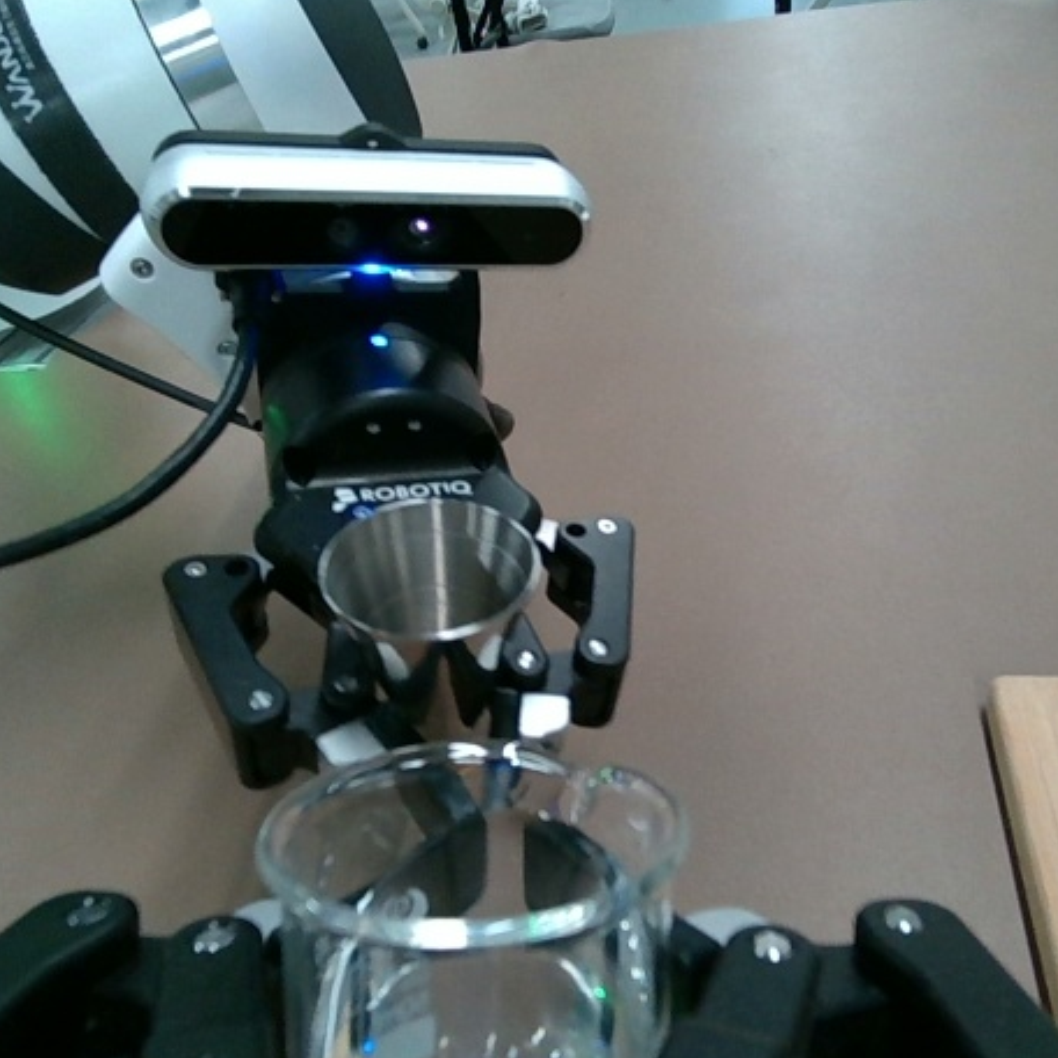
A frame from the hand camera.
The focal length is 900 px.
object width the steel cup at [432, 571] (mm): 45
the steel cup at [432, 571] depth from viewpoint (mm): 211
